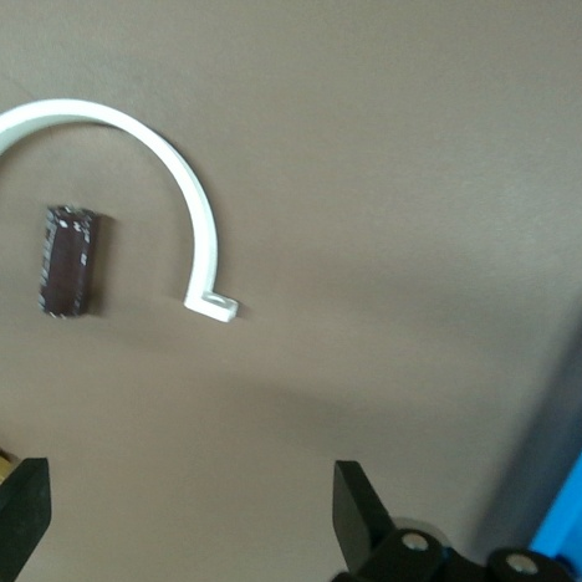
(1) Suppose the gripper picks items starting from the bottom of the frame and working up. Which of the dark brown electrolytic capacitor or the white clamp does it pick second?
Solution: the white clamp
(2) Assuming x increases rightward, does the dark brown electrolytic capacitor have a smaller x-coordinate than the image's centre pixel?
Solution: yes
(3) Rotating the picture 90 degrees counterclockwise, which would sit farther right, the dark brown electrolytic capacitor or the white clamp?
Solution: the dark brown electrolytic capacitor
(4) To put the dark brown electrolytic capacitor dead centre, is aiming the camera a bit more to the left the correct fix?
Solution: yes
